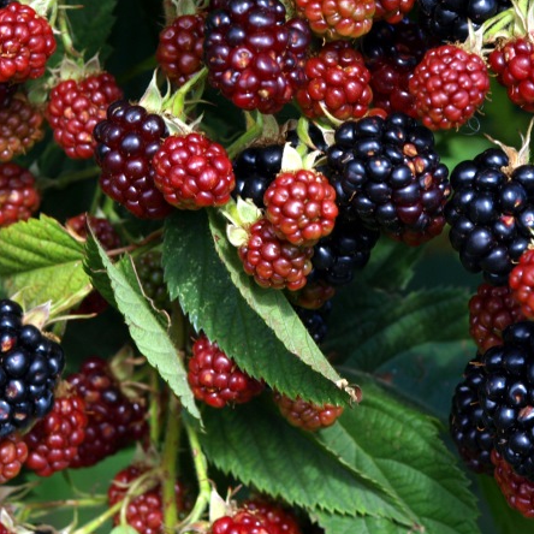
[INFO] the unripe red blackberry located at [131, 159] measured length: 0.7 inches
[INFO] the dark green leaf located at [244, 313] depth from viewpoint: 11.1 inches
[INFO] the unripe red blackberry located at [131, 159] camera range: 10.9 inches
